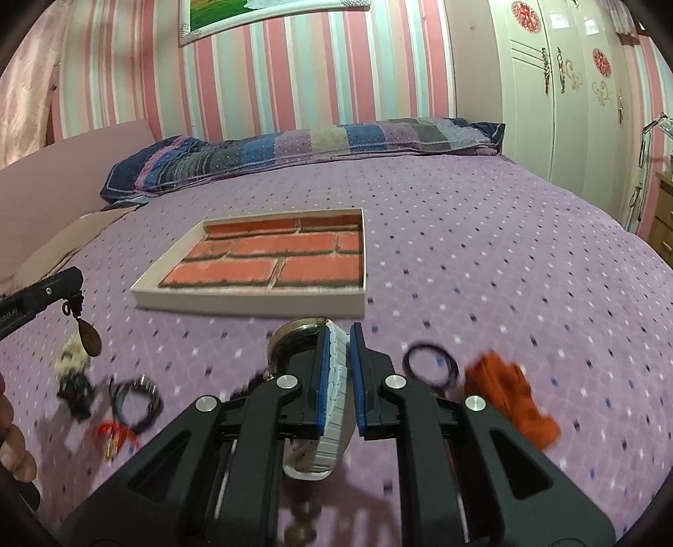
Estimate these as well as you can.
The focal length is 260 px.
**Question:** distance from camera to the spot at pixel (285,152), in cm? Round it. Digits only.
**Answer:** 106

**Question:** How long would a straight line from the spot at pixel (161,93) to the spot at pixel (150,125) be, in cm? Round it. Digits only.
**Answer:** 28

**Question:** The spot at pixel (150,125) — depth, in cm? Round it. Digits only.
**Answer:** 145

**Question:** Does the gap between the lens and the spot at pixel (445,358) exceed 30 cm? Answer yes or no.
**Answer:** no

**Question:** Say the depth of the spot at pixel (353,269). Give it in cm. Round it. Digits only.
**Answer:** 36

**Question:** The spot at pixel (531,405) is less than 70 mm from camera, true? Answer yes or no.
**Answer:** no

